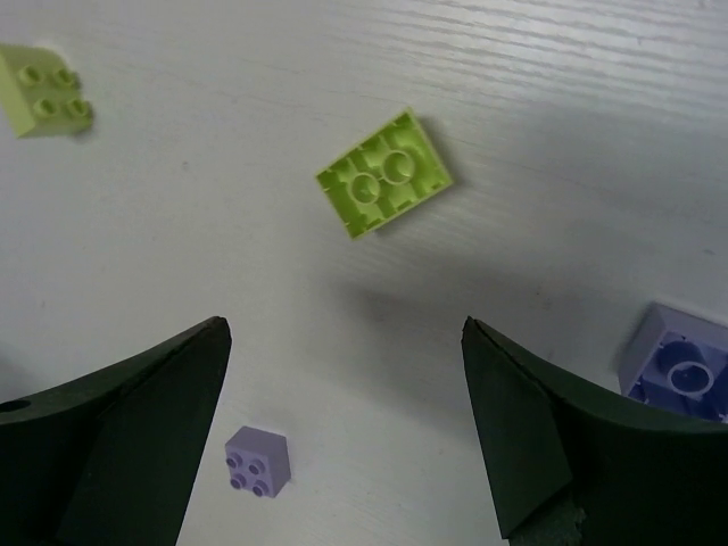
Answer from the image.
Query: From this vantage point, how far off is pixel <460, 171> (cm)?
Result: 17.8 centimetres
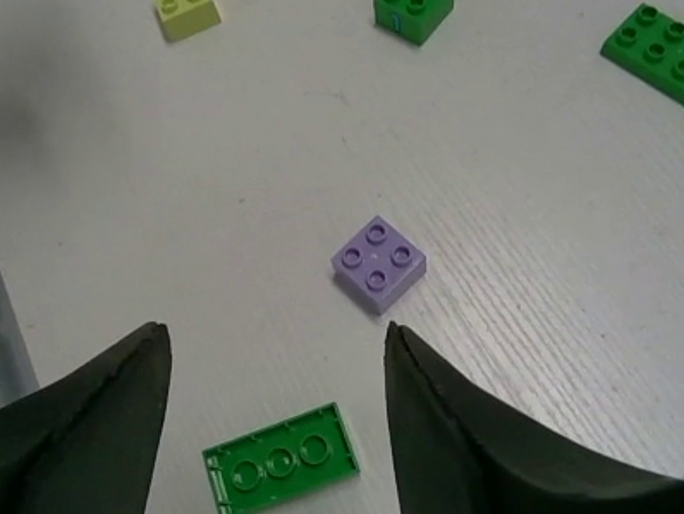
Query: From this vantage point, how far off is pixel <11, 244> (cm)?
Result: 36.1 centimetres
